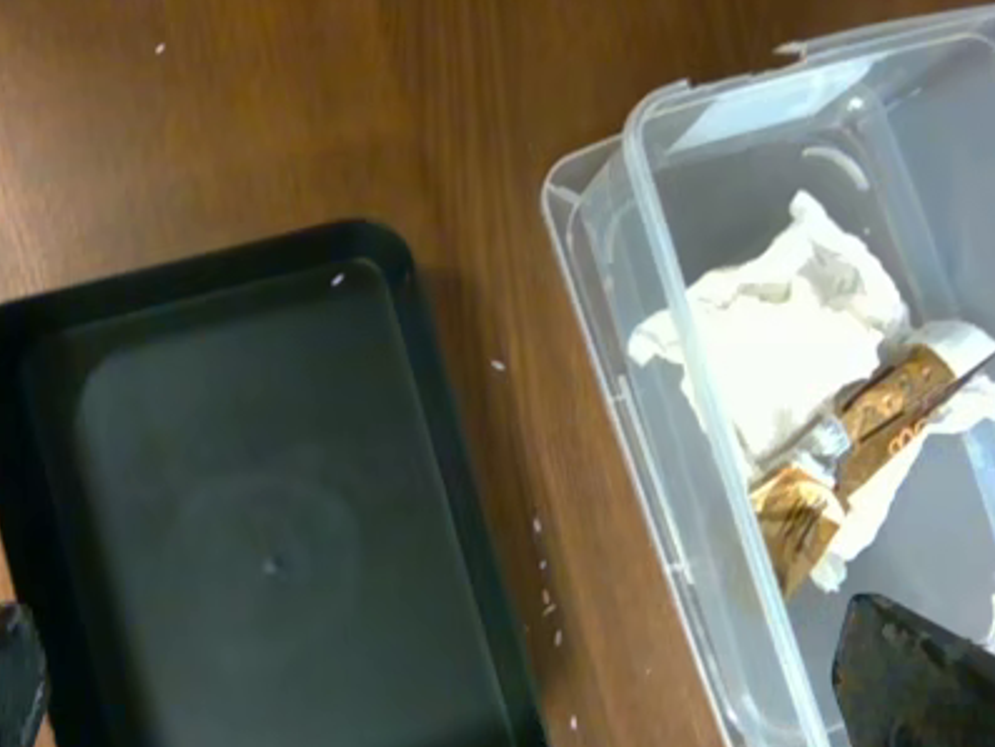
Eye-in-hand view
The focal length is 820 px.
Need the left-right offset of the black tray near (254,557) wrt the fingertips.
87 millimetres left.
How far forward of the tool tip is the black tray, along the tool axis?
216 millimetres.
